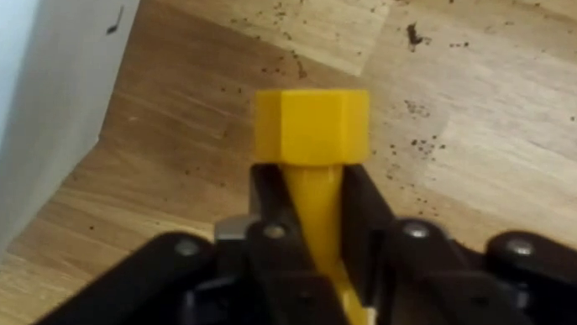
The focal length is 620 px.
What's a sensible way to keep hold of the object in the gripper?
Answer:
Grip the shaft, just below the head.
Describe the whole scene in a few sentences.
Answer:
A black gripper reaches in from the bottom of the view, with a bright yellow object with a hexagonal head between its fingers. Below it is a light brown wooden surface scattered with small dark crumbs. A pale grey-white object with a small dark mark stands along the left side.
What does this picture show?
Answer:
It shows a black gripper with a yellow bolt-like object between its fingers, above a wooden surface dotted with dark specks.
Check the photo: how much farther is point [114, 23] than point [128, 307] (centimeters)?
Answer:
6.0 cm
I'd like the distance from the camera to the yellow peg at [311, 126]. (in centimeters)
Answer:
16.4 cm
